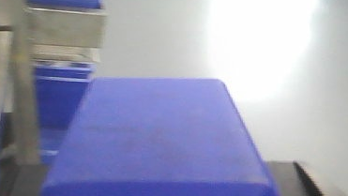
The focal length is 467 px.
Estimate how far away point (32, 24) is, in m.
0.743
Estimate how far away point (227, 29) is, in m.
2.366
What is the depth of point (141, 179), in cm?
8.0
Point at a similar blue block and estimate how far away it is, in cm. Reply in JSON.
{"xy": [157, 150], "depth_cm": 9.2}
